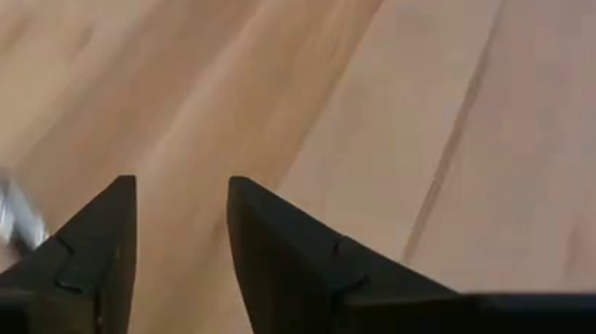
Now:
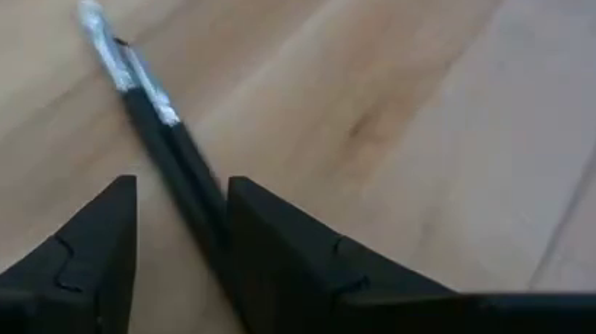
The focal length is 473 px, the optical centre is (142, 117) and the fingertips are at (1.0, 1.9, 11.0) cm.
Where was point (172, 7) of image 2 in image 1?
[49, 132]
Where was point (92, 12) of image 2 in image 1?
out of view
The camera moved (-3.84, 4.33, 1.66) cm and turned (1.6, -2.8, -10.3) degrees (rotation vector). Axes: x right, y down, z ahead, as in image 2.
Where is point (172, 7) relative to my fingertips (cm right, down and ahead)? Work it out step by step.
Same point in image 1: (49, 132)
Lens distortion: small
Without the rotation = (49, 132) rotated by (-1.6, 2.8, 10.3) degrees = (70, 130)
Disparity in y = 130 - 7 = 123 px
Pixels from centre = 130 - 117 = 13 px
Depth = (focal length * move down - pixels from centre * move ahead) / disparity = (473 * 4.33 - 13 * 1.66) / 123 = (2048.09 - 21.58) / 123 = 2026.51 / 123 = 16.5 cm
Right of the camera = (x - centre x) * depth / focal length = (172 - 142) * 16.5 / 473 = 1.0 cm
Down from the camera = (y - centre y) * depth / focal length = (7 - 117) * 16.5 / 473 = -3.8 cm
From the fingertips = (right, down, depth) - fingertips = (1.0, -3.8, 16.5) - (1.0, 1.9, 11.0) = (0.0, -5.7, 5.5) cm
Would the fingertips close on that exact spot? no
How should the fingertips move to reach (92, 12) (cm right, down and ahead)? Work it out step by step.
Same point in image 1: out of view, so can't triangulate
Depth ≈ 15.8 cm
Right of the camera = (x - centre x) * depth / focal length = (92 - 142) * 15.8 / 473 = -1.7 cm
Down from the camera = (y - centre y) * depth / focal length = (12 - 117) * 15.8 / 473 = -3.5 cm
From the fingertips = (right, down, depth) - fingertips = (-1.7, -3.5, 15.8) - (1.0, 1.9, 11.0) = (-2.7, -5.4, 4.8) cm
Would the fingertips close on that exact spot? no
